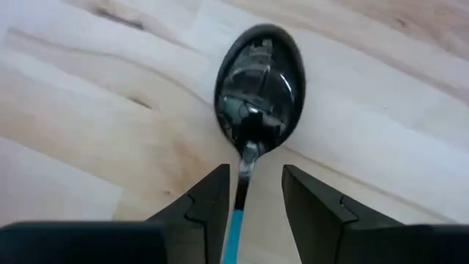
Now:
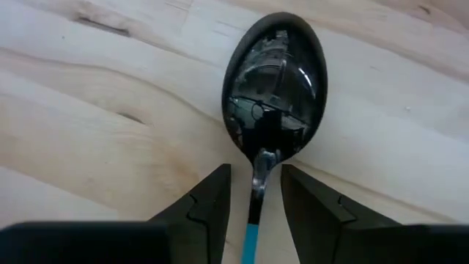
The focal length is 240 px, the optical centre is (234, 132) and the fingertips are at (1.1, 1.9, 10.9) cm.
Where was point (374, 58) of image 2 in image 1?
[354, 60]
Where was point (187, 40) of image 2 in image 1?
[193, 36]
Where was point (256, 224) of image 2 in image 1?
[242, 210]
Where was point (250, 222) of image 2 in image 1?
[236, 208]
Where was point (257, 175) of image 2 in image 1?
[244, 163]
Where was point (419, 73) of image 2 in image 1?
[394, 76]
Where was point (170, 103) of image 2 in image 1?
[175, 90]
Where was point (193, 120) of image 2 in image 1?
[194, 106]
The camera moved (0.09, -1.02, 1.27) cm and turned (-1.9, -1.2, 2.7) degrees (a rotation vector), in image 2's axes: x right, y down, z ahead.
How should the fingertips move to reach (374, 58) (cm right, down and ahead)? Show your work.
Match in image 1: (354, 60)
Lens distortion: small, but the point shifts too little to triangulate reliably
Depth by eye ≈ 10.4 cm
Right of the camera = (x − centre x) × depth / focal length = (374 − 234) × 10.4 / 240 = 6.1 cm
Down from the camera = (y − centre y) × depth / focal length = (58 − 132) × 10.4 / 240 = -3.2 cm
Offset = (right, down, depth) − fingertips = (6.1, -3.2, 10.4) − (1.1, 1.9, 10.9) = (5.0, -5.1, -0.5) cm
Between the fingers? no
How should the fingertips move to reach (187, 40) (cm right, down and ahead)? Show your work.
Match in image 1: (193, 36)
Lens distortion: small
Corrected for the turn = (193, 36) rotated by (1.9, 1.2, -2.7) degrees = (193, 29)
Disparity in y = 29 − 40 = -11 px
Pixels from centre = 29 − 132 = -103 px
Depth = (focal length × move down − pixels from centre × move ahead) / disparity = (240 × (-1.02) − (-103) × 1.27) / (-11) = (-244.8 − (-130.81)) / (-11) = -113.99 / (-11) = 10.4 cm
Right of the camera = (x − centre x) × depth / focal length = (187 − 234) × 10.4 / 240 = -2.0 cm
Down from the camera = (y − centre y) × depth / focal length = (40 − 132) × 10.4 / 240 = -4.0 cm
Offset = (right, down, depth) − fingertips = (-2.0, -4.0, 10.4) − (1.1, 1.9, 10.9) = (-3.1, -5.9, -0.5) cm
Between the fingers? no
